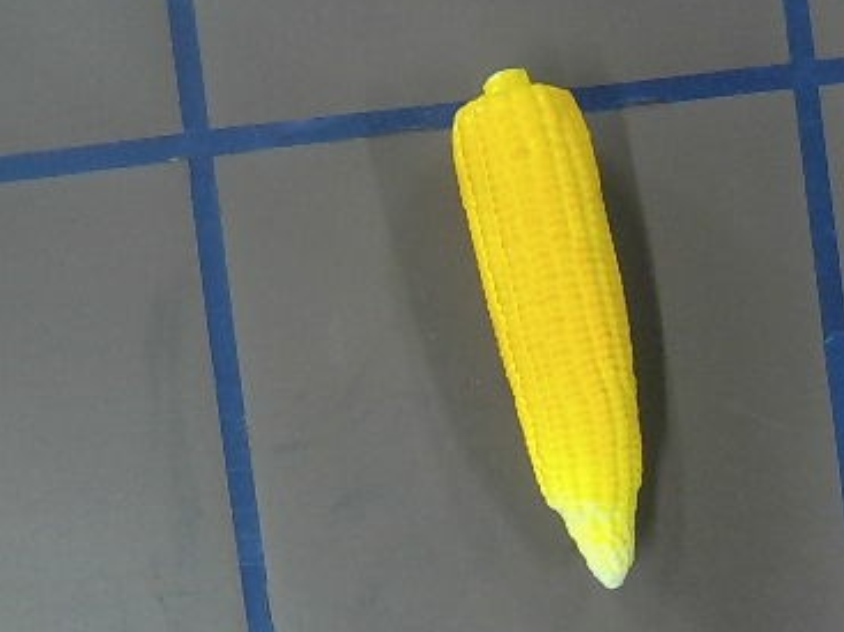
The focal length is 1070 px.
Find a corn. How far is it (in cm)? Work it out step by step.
Position in the image: (525, 150)
Edges: (504, 73), (623, 581)
Apparent size = sqrt((623 - 504)^2 + (581 - 73)^2) = 522 px
Physical size: about 18.4 cm
Distance = focal length * physical size / apparent size = 1070 * 18.4 / 522 = 37.7 cm
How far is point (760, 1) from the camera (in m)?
0.41
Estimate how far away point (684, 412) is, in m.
0.41
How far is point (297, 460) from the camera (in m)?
0.41
